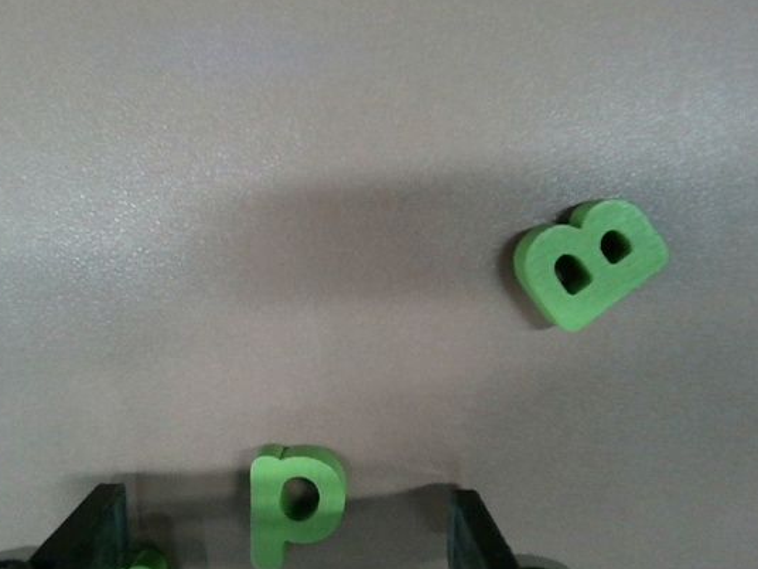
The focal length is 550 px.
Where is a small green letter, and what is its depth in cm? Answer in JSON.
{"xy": [284, 520], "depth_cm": 14.2}
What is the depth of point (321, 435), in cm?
14.7
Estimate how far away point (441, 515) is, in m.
0.150
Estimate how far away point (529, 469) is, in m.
0.147
